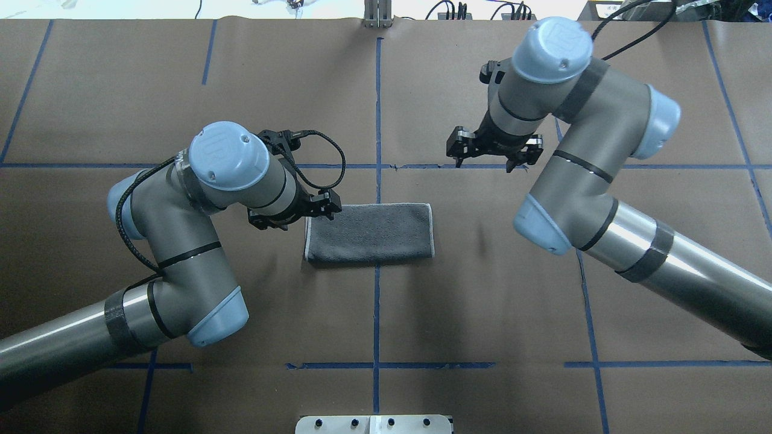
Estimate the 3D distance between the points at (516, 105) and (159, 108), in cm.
79.4
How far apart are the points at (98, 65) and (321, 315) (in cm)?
79.1
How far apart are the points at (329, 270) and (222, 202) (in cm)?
34.5
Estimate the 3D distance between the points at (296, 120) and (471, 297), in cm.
53.5
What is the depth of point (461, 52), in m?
1.011
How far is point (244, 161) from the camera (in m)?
0.461
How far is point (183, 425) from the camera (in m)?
0.716
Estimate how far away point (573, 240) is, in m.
0.500
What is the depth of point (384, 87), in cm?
97.0
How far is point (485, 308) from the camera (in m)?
0.792
